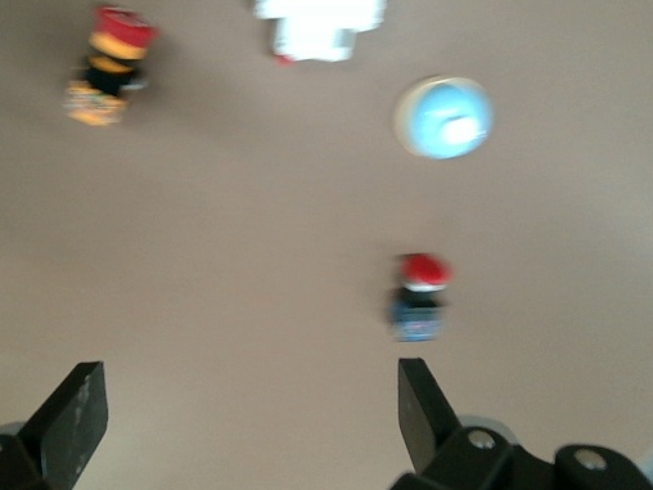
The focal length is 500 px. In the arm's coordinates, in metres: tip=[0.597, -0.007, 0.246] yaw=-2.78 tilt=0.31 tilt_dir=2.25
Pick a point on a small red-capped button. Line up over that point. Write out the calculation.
Small red-capped button: at (423, 295)
Where the gripper would land: (234, 138)
Offset right in the picture ≈ 0.162 m
Offset up in the picture ≈ -0.149 m
Picture right, in the arm's axes = (cos(yaw), sin(yaw)) = (cos(-2.78), sin(-2.78)) = (-0.935, -0.354)
Picture up, in the arm's axes = (-sin(yaw), cos(yaw)) = (0.354, -0.935)
Move = offset right · picture right + offset up · picture up = 0.162 · (-0.935, -0.354) + (-0.149) · (0.354, -0.935) = (-0.204, 0.082) m
Goal = tip + move = (0.597, -0.007) + (-0.204, 0.082) = (0.393, 0.075) m
Distance to move = √((-0.204)² + 0.082²) = 0.220 m
Lined up to begin with (within 0.02 m)? 0.220 ≥ 0.02, so no
